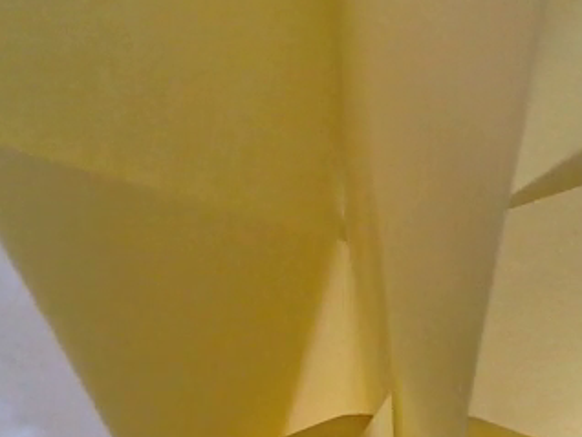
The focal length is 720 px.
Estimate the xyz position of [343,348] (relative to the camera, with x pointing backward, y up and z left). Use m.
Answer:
(-0.102, -0.018, -0.007)

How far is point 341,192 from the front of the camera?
0.10 m

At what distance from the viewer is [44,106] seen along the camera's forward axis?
0.314 feet

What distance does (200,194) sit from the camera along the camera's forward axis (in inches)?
3.72

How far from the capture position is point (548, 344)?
0.09 metres

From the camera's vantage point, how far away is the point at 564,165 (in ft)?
0.29

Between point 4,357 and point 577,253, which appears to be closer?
point 577,253

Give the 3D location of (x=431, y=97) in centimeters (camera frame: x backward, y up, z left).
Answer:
(-8.9, 1.5, -1.8)

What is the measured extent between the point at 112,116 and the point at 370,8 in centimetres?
3.5

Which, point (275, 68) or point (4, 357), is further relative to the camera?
point (4, 357)

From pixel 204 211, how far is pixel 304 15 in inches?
1.11

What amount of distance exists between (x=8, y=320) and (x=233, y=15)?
63 mm

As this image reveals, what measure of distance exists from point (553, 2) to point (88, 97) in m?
0.06

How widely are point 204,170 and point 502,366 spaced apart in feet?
0.16

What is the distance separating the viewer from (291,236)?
97 mm

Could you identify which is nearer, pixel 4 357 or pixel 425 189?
pixel 425 189

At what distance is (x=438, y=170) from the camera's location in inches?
3.55

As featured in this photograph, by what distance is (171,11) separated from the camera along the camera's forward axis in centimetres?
9.2

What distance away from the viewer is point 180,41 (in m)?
0.09

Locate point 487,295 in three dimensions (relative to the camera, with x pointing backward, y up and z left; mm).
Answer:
(-93, -10, -26)

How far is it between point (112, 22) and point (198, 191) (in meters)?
0.02
